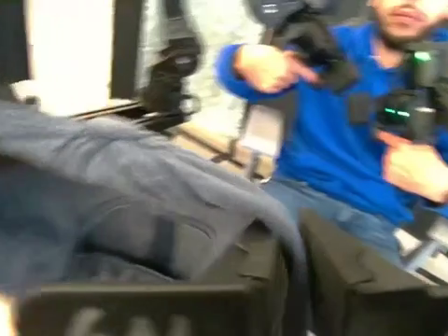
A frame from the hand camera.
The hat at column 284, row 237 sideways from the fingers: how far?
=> Lining my fingers up with the hat at column 284, row 237 takes a sideways move of 0.5 cm left.
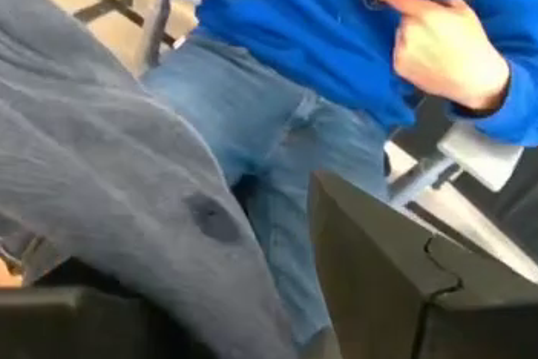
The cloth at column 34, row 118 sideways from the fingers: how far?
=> Lining my fingers up with the cloth at column 34, row 118 takes a sideways move of 4.2 cm left.
